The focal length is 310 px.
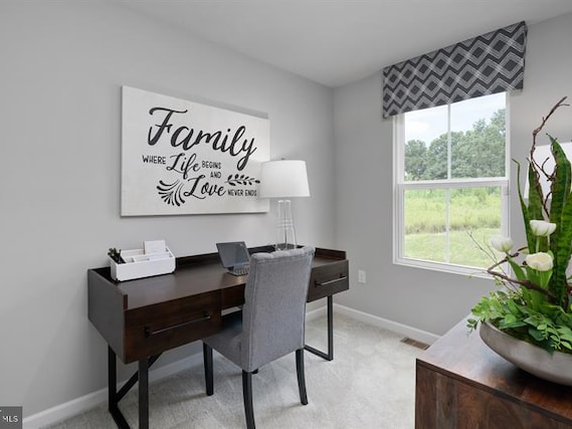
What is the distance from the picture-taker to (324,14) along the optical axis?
1995 millimetres

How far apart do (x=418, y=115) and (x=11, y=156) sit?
9.50 ft

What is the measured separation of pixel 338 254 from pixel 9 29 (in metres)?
2.32

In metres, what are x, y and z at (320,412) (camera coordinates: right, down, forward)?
(0.19, 1.12, 1.75)

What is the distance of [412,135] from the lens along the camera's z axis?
9.16ft

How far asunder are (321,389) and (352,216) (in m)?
1.67

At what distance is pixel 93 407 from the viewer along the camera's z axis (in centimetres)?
175

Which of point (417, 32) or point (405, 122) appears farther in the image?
point (405, 122)

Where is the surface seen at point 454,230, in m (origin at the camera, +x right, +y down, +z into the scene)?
(1.38, 0.13, 2.58)

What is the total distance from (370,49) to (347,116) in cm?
75

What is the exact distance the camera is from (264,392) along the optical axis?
1.92 m

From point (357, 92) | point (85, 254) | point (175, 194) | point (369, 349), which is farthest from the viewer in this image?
point (357, 92)

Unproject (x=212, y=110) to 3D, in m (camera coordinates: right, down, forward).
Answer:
(-0.53, -0.76, 2.21)

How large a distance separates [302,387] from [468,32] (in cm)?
264

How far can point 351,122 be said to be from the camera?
313 centimetres

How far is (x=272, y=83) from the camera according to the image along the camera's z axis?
268 centimetres

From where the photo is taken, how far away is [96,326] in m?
1.62

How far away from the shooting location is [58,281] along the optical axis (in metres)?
1.63

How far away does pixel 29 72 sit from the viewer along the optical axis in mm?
1536

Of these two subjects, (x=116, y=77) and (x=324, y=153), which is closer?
(x=116, y=77)

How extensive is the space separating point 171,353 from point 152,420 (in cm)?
47

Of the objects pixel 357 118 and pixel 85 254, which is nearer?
pixel 85 254

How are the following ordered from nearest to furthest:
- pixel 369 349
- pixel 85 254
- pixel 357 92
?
pixel 85 254
pixel 369 349
pixel 357 92
